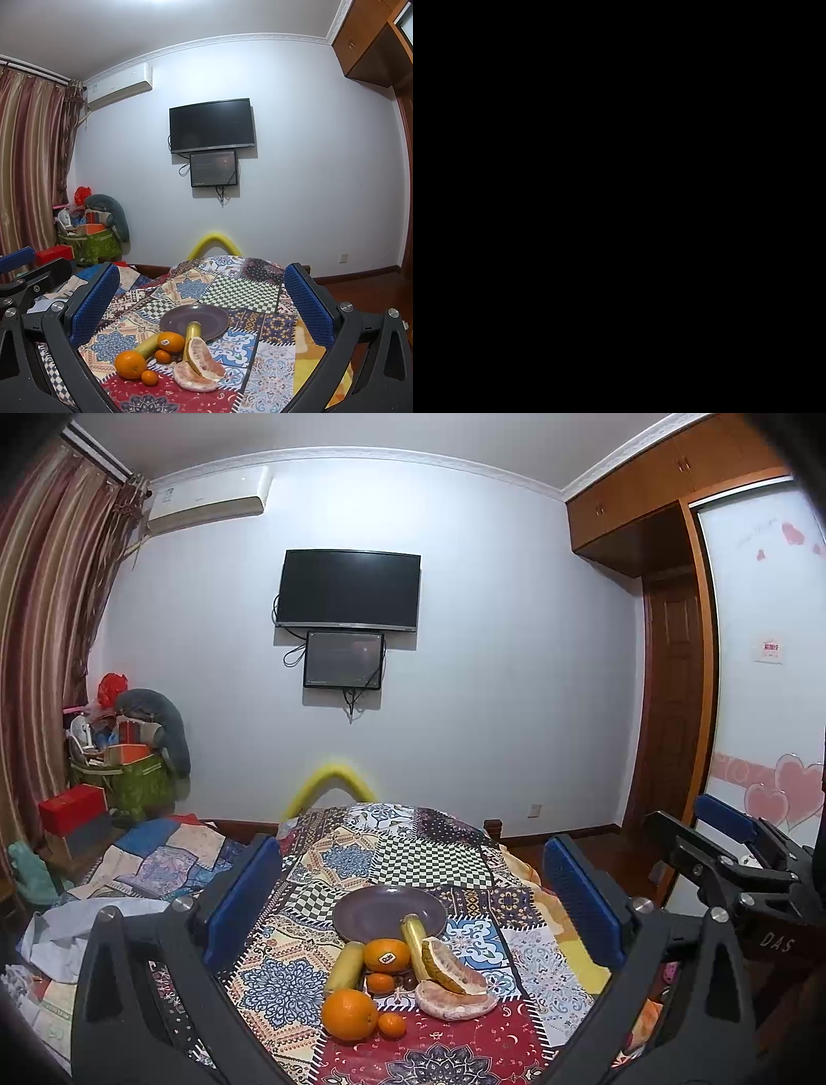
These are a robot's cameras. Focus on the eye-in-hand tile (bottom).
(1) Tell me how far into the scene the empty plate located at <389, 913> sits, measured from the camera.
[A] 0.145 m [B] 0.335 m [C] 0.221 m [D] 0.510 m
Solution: [D]
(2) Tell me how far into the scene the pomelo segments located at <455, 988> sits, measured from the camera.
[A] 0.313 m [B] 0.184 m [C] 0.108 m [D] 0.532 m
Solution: [A]
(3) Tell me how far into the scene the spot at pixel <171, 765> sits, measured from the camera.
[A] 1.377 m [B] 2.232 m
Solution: [A]
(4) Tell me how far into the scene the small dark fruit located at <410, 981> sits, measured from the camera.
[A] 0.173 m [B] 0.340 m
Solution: [B]
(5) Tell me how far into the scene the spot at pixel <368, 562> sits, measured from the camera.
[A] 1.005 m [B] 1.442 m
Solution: [B]
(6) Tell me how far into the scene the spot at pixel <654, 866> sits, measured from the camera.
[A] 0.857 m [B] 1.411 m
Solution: [B]
